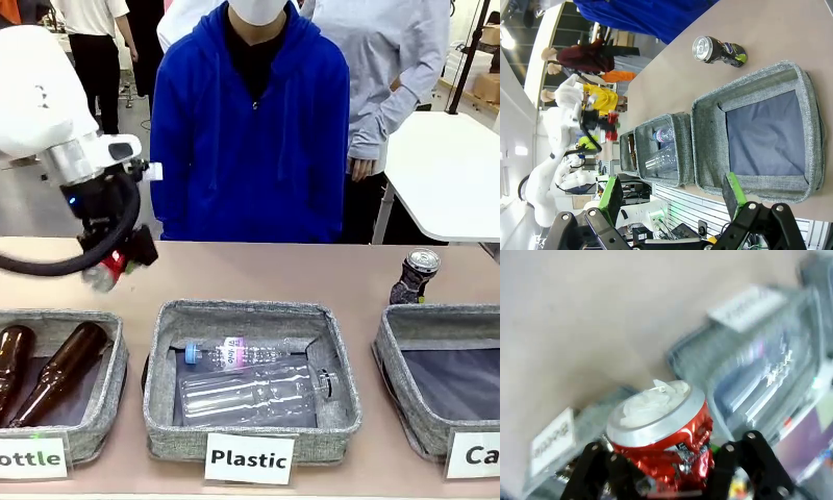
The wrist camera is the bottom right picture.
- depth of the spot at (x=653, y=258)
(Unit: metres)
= 0.229
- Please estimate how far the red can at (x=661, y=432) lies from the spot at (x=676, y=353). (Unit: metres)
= 0.198
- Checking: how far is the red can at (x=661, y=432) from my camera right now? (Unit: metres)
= 0.086
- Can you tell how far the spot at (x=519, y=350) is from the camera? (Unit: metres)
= 0.208
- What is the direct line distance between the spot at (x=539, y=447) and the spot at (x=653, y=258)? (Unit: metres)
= 0.330
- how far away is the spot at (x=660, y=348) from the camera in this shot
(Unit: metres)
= 0.279
